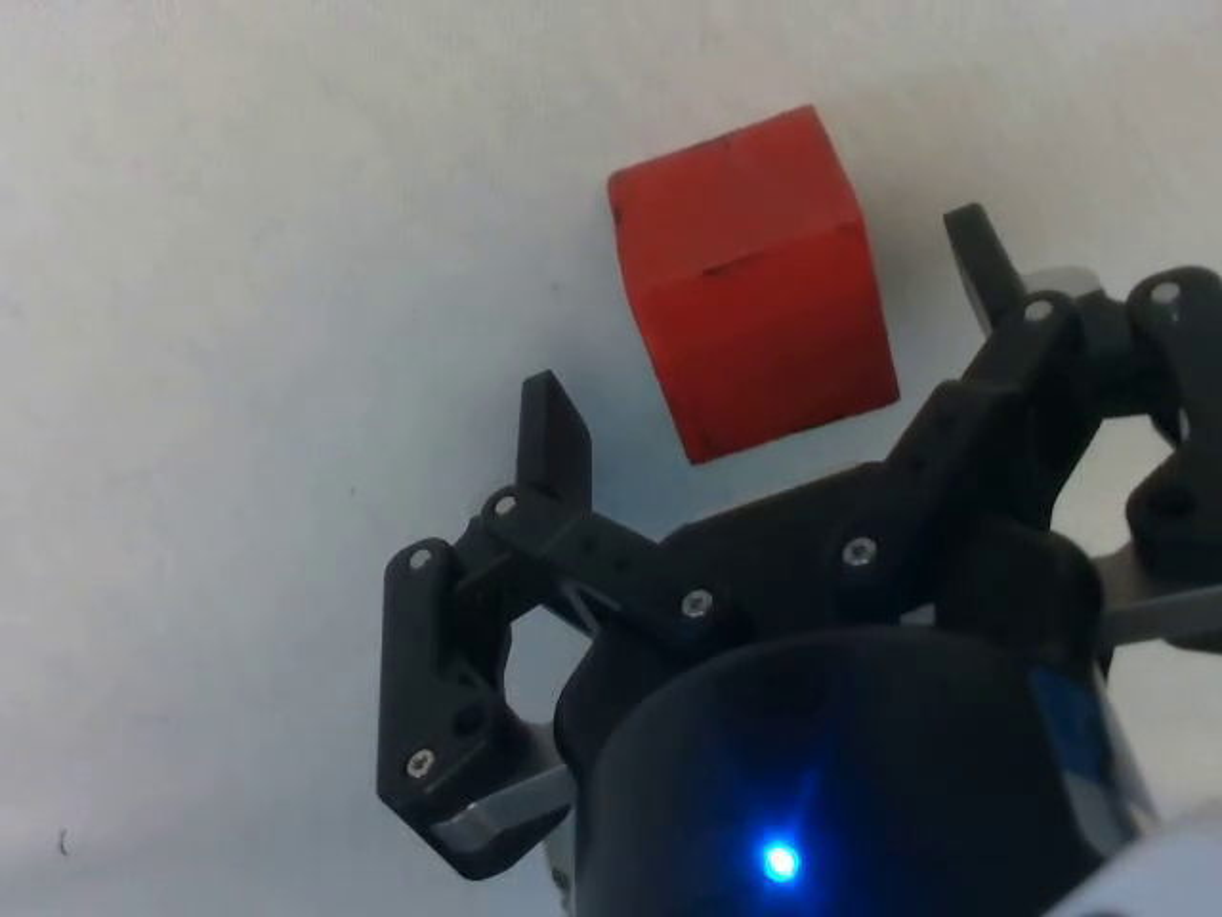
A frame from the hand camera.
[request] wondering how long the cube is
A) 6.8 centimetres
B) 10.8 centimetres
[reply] A
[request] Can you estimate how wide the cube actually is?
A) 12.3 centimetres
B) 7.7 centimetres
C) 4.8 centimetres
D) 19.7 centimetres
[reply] C
